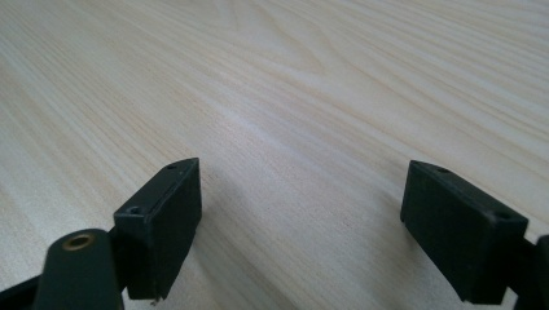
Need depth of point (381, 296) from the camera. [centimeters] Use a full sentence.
The camera is separated from point (381, 296) by 9.1 centimeters.
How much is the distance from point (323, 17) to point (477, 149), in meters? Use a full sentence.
Between point (323, 17) and point (477, 149), the distance is 0.106 meters.
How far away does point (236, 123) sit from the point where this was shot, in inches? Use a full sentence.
The depth of point (236, 123) is 4.9 inches.
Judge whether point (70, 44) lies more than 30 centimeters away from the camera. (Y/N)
N
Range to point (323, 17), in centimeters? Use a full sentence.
Point (323, 17) appears at a camera distance of 16.3 centimeters.
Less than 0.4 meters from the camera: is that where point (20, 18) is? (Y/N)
Y
